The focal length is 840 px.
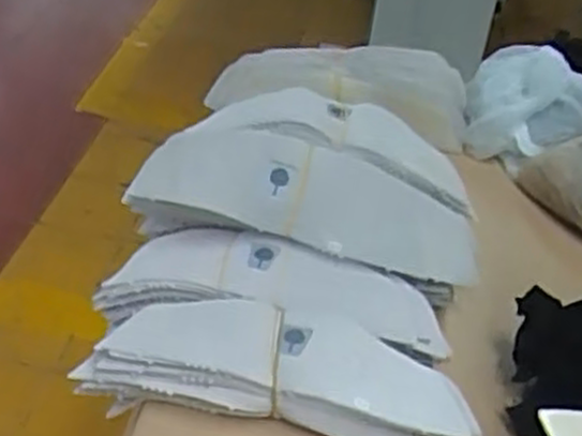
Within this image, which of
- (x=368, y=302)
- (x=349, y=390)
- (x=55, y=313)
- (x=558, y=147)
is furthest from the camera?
(x=55, y=313)

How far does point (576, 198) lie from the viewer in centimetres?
62.9

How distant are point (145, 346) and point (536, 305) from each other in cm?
23.3

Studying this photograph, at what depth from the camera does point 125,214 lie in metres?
1.794

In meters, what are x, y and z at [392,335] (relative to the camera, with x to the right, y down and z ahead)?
(0.058, 0.067, 0.480)

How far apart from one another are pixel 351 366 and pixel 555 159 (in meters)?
0.310

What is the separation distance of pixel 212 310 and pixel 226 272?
0.095 feet

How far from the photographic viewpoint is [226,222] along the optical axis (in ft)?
1.674

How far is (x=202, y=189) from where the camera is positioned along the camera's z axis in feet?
1.683

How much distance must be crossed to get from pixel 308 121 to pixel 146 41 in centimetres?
205.0

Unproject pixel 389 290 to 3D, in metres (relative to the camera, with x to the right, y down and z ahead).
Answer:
(0.059, 0.044, 0.503)

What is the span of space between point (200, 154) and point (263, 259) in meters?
0.077

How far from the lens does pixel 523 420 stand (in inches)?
18.86

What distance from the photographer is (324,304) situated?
47.9 centimetres

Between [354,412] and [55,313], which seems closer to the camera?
[354,412]

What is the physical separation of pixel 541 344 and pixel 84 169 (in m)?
1.458

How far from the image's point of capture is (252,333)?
0.463m

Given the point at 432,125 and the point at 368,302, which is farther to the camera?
the point at 432,125

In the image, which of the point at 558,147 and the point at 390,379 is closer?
the point at 390,379

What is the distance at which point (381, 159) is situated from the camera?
1.787 ft

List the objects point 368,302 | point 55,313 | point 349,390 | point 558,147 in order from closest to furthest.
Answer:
point 349,390 < point 368,302 < point 558,147 < point 55,313

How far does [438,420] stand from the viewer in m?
0.440

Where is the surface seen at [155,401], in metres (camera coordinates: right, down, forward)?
(-0.075, 0.102, 0.464)
